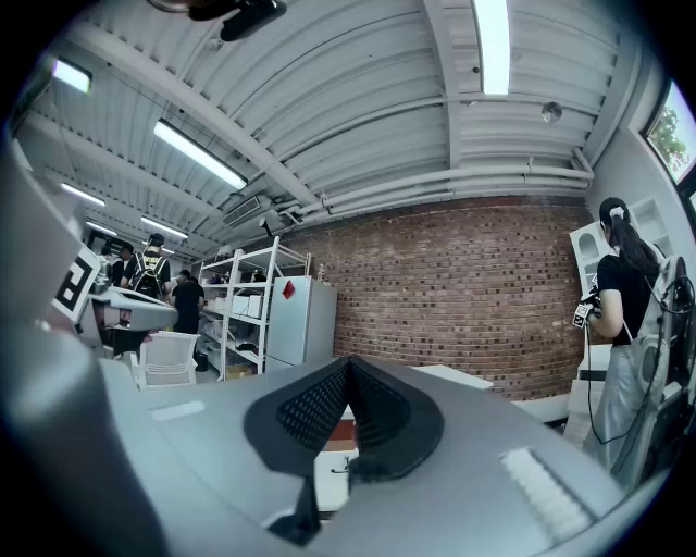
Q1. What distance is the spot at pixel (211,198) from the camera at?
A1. Roughly 7 feet from the viewpoint.

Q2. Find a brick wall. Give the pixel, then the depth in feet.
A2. (457,294), 5 feet

